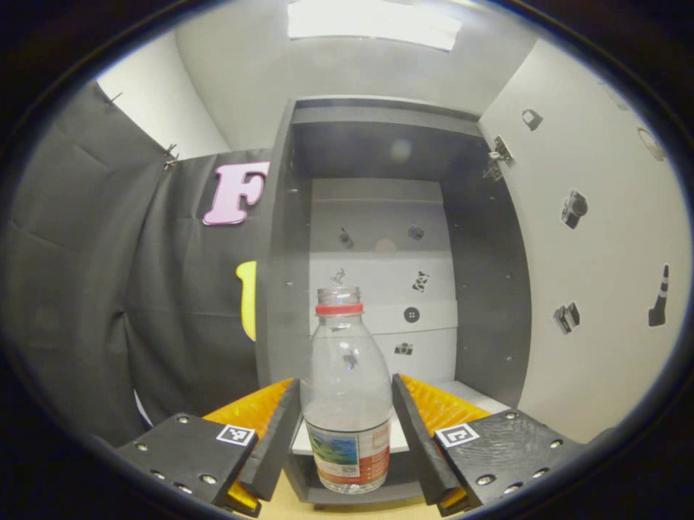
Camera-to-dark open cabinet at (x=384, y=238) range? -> 58.2 centimetres
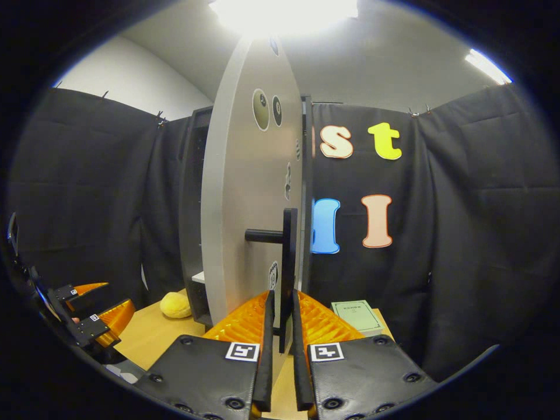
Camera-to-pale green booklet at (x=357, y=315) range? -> 56.8 centimetres
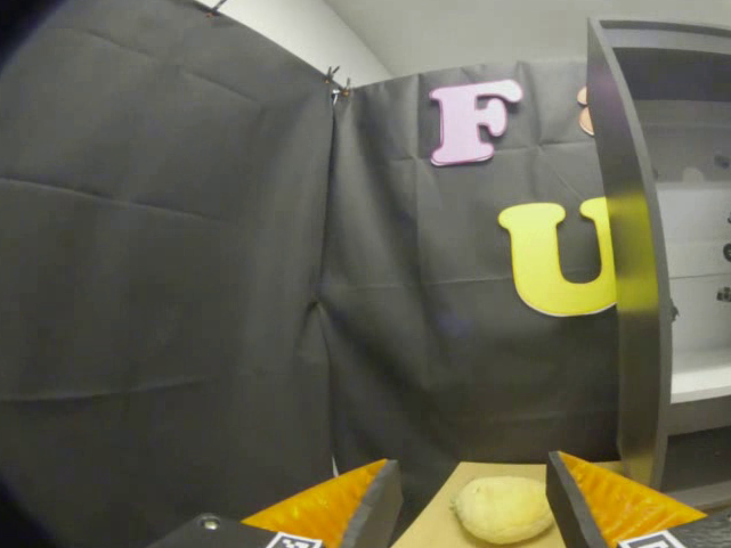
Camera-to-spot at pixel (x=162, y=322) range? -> 67.1 centimetres
